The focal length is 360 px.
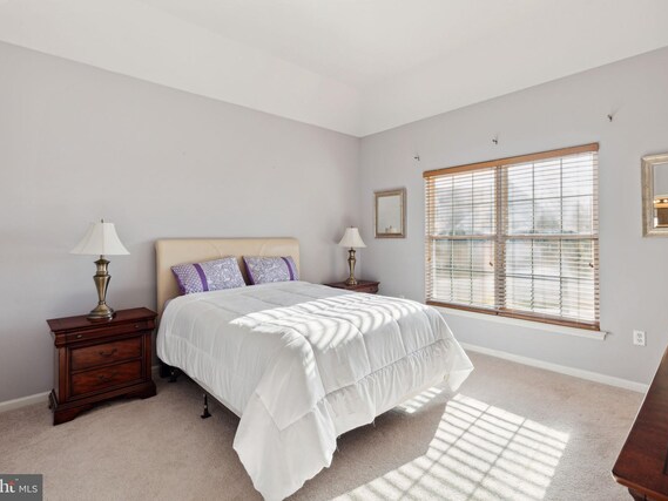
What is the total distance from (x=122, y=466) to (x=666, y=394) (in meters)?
2.45

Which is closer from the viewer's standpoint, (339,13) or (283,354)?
(283,354)

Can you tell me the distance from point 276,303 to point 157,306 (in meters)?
1.26

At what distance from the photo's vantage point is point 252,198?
4.03 m

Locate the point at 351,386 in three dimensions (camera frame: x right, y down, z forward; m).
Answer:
(0.10, 0.75, 1.98)

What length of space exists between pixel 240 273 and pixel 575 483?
2895 mm

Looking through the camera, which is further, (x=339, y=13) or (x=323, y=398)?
(x=339, y=13)

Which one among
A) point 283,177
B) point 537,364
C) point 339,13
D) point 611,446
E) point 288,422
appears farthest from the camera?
point 283,177

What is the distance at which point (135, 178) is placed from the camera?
10.6ft

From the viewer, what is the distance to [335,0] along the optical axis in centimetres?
276

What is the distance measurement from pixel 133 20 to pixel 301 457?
130 inches

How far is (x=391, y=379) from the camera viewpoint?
220 centimetres

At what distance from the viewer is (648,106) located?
110 inches

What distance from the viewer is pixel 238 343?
81.5 inches

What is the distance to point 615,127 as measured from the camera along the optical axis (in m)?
2.95

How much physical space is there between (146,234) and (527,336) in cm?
375

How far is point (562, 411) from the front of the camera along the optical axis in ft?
8.37

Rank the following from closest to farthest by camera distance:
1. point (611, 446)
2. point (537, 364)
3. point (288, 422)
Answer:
point (288, 422), point (611, 446), point (537, 364)

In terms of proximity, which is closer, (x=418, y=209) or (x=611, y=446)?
(x=611, y=446)

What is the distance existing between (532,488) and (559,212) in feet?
7.99

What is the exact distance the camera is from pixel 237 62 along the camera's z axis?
3479 mm

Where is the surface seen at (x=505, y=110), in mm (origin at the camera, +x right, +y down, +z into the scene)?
(1721, -1401, 3600)

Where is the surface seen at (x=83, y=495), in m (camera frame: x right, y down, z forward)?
(-1.22, 1.20, 1.77)
